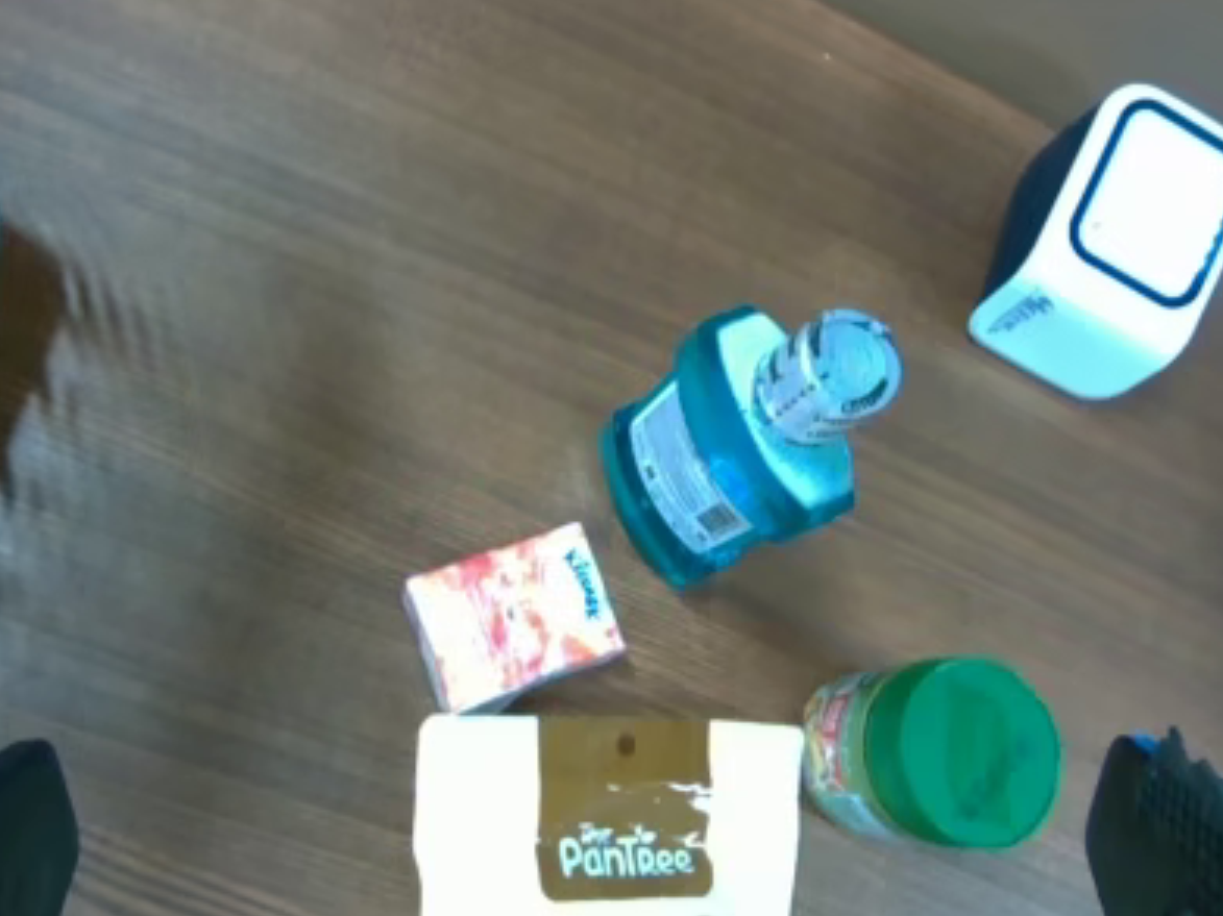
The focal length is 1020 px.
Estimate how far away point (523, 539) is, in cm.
42.1
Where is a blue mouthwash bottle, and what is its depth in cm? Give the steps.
Location: (727, 445)
Edge pixels: (707, 320), (803, 531)
Apparent size = √((803 − 707)² + (531 − 320)²) = 232 px
Real size ≈ 7.3 cm
Depth = focal length × real size ÷ apparent size = 1020 × 7.3 ÷ 232 = 32.1 cm
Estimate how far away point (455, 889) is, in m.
0.352
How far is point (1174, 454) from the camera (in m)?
0.524
